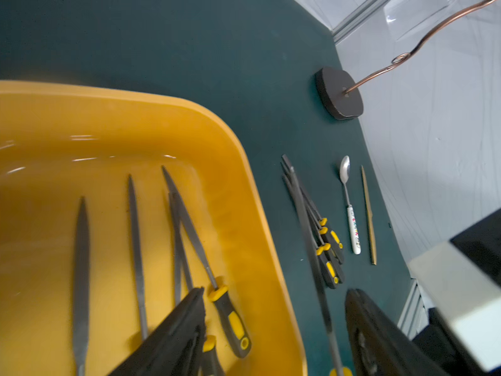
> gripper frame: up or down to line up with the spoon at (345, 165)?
Go down.
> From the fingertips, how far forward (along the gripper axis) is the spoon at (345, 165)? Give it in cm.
32.9 centimeters more.
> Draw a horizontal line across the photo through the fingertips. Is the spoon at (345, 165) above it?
Yes.
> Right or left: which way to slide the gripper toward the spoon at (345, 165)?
Hmm, right.
